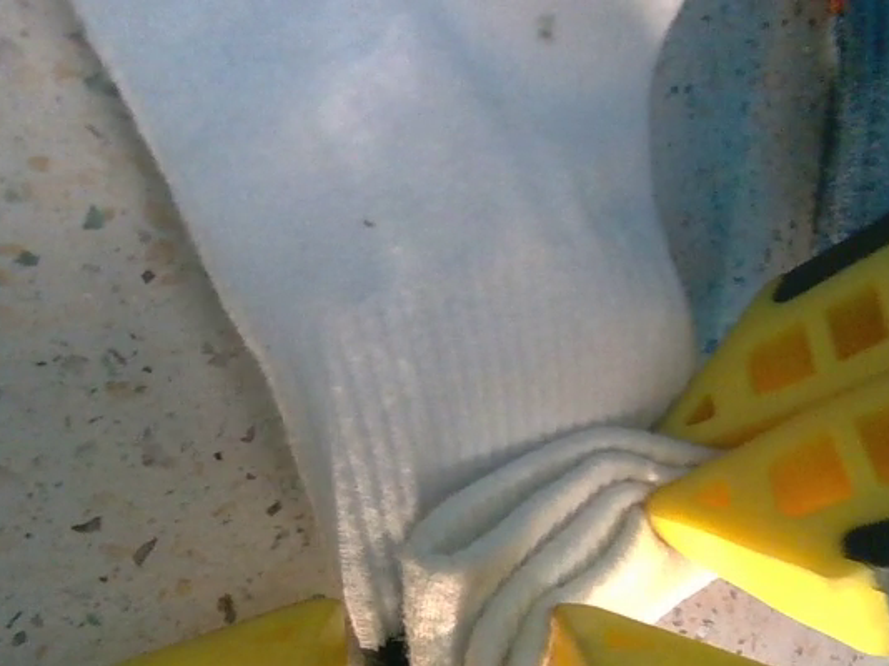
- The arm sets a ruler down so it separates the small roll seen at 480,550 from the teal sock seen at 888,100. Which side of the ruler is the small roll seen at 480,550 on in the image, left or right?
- Left.
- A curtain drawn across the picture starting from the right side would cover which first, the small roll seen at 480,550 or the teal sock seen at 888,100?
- The teal sock.
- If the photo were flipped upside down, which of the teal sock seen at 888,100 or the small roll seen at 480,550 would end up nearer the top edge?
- The small roll.
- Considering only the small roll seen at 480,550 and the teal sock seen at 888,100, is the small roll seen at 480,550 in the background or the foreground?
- The foreground.
